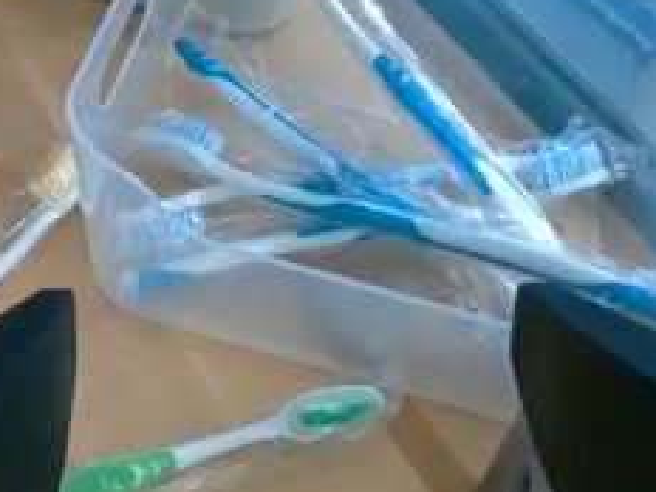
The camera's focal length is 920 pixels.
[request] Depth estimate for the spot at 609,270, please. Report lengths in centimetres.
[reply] 30.4
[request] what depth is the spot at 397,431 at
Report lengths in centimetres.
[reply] 29.8
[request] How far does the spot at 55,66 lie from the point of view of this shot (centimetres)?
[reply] 35.2
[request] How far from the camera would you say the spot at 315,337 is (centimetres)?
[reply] 29.3
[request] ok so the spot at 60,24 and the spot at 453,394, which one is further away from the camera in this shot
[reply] spot at 60,24
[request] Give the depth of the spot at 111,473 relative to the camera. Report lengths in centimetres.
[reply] 26.7
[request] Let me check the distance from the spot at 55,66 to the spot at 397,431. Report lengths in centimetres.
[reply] 19.0
